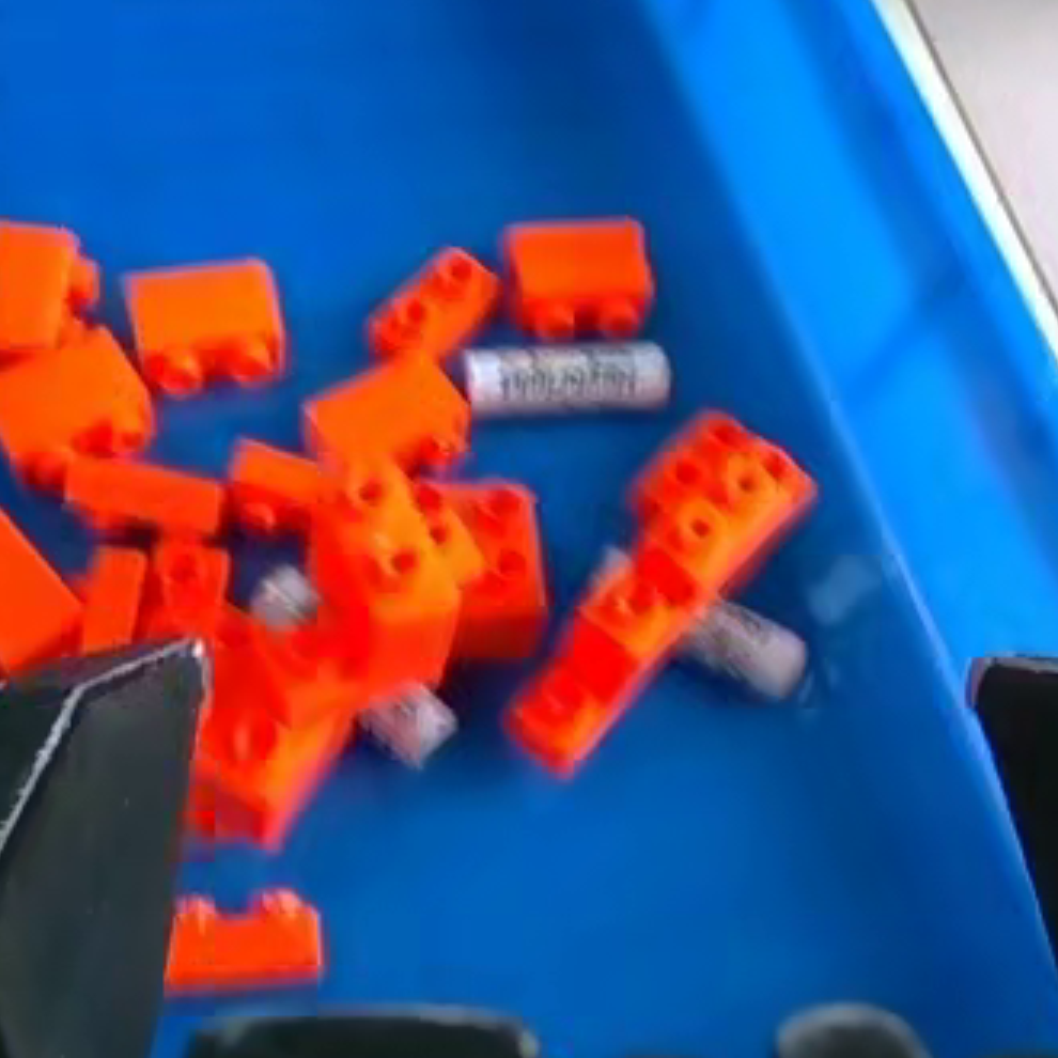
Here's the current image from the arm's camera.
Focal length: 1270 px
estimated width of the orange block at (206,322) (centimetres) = 3
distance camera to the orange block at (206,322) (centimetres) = 26
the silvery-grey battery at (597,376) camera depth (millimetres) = 274
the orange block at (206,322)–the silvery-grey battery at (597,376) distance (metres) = 0.08
